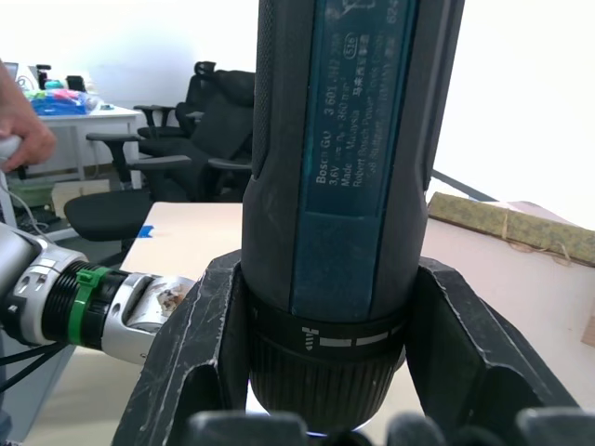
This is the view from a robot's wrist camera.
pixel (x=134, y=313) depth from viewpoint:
24.2 cm
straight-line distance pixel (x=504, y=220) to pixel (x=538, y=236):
5.4 cm
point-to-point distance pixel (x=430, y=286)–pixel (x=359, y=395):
2.8 cm
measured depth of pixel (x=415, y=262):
7.2 cm
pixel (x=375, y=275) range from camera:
6.7 cm
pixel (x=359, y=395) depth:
7.7 cm
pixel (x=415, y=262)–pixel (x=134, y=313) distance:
22.3 cm
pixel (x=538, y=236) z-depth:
57.4 cm
